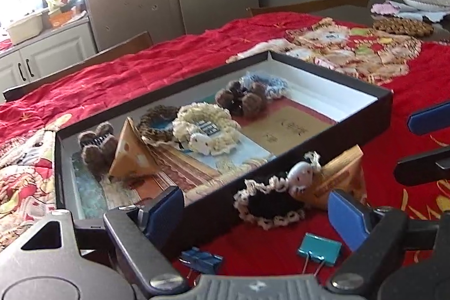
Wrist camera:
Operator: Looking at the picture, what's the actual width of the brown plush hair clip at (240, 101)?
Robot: 35 mm.
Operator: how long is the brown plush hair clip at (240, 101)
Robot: 59 mm.
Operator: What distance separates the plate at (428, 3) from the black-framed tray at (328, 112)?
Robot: 701 mm.
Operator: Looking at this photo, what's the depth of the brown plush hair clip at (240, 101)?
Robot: 352 mm.
